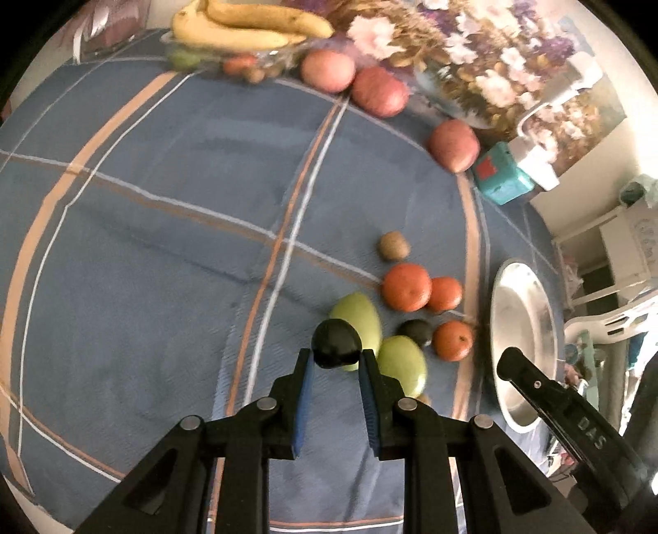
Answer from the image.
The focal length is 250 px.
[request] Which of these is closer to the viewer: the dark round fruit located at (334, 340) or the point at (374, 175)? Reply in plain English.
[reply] The dark round fruit located at (334, 340) is in front.
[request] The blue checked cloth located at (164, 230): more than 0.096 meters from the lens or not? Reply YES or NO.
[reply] YES
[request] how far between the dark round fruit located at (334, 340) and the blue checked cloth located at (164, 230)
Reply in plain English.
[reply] Around 0.145 meters.
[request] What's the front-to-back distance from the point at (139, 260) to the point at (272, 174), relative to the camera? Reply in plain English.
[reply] Around 0.059 meters, I think.
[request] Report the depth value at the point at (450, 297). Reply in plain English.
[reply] It's roughly 0.208 meters from the lens.
